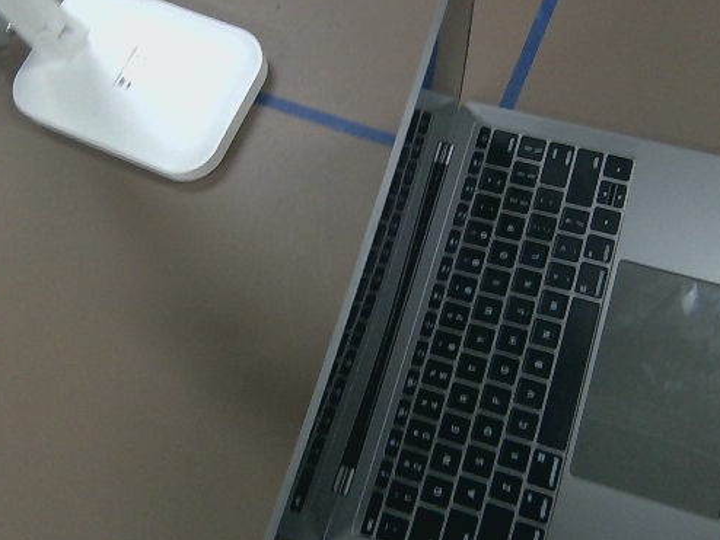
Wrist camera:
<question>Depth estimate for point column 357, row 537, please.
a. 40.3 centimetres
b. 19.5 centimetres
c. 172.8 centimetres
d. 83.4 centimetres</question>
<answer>a. 40.3 centimetres</answer>
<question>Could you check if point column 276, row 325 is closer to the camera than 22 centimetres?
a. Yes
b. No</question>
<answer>b. No</answer>
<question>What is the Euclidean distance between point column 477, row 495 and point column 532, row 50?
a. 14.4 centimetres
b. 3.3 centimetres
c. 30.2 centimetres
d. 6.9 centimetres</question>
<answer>c. 30.2 centimetres</answer>
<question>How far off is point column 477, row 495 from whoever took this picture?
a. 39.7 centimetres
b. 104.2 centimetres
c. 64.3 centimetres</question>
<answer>a. 39.7 centimetres</answer>
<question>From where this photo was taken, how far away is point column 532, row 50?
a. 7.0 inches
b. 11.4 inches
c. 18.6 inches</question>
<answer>c. 18.6 inches</answer>
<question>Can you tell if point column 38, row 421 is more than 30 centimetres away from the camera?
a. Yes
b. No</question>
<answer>a. Yes</answer>
